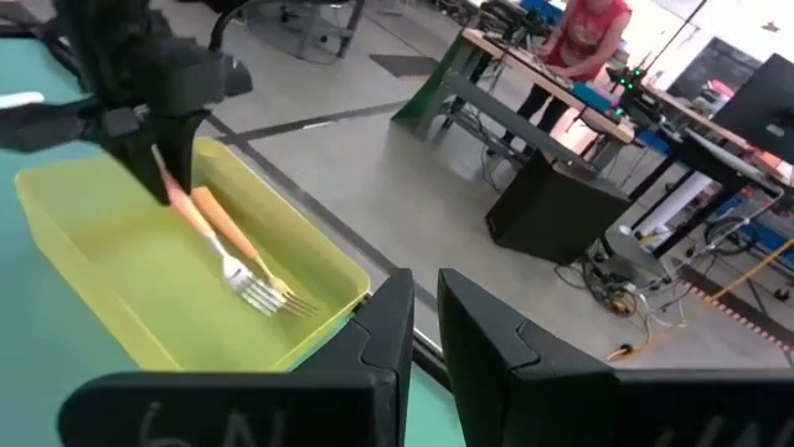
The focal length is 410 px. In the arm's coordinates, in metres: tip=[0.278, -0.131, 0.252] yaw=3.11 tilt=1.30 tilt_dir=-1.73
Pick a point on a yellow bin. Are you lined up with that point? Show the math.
Yellow bin: at (139, 266)
Spot straight below the gripper: below the image
Error right in the image ≈ -0.155 m
Error up in the image ≈ 0.192 m
Image right, in the arm's axes = (cos(yaw), sin(yaw)) = (cos(3.11), sin(3.11)) = (-1.000, 0.032)
Image up, in the arm's axes = (-sin(yaw), cos(yaw)) = (-0.032, -1.000)
Move = error right × image right + error up × image up = -0.155 × (-1.000, 0.032) + 0.192 × (-0.032, -1.000) = (0.149, -0.197) m
Target = tip + move = (0.278, -0.131) + (0.149, -0.197) = (0.427, -0.328) m
Length of the move = √(0.149² + (-0.197)²) = 0.247 m
Lined up (within 0.02 m)? 0.247 ≥ 0.02, so no
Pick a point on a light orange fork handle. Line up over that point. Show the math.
Light orange fork handle: at (207, 200)
Spot straight below the gripper: below the image
Error right in the image ≈ -0.130 m
Error up in the image ≈ 0.292 m
Image right, in the arm's axes = (cos(yaw), sin(yaw)) = (cos(3.11), sin(3.11)) = (-1.000, 0.032)
Image up, in the arm's axes = (-sin(yaw), cos(yaw)) = (-0.032, -1.000)
Move = error right × image right + error up × image up = -0.130 × (-1.000, 0.032) + 0.292 × (-0.032, -1.000) = (0.121, -0.296) m
Target = tip + move = (0.278, -0.131) + (0.121, -0.296) = (0.399, -0.427) m
Length of the move = √(0.121² + (-0.296)²) = 0.320 m
Lined up already (within 0.02 m)? 0.320 ≥ 0.02, so no
